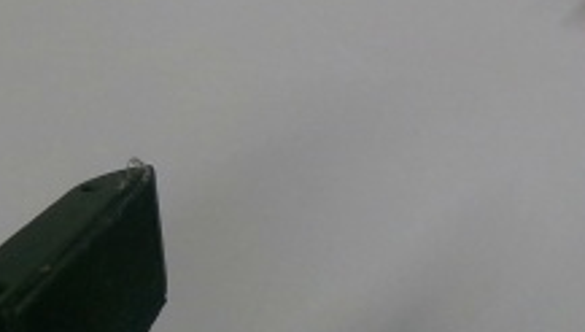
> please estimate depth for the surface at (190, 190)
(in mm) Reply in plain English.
196 millimetres, roughly.
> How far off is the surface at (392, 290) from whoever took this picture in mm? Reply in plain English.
About 165 millimetres from the camera.
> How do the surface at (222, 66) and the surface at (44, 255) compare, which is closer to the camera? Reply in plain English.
The surface at (44, 255), it seems.
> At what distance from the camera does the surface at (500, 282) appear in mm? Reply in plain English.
About 162 millimetres.
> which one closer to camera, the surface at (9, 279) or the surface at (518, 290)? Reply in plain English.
The surface at (9, 279) is closest.
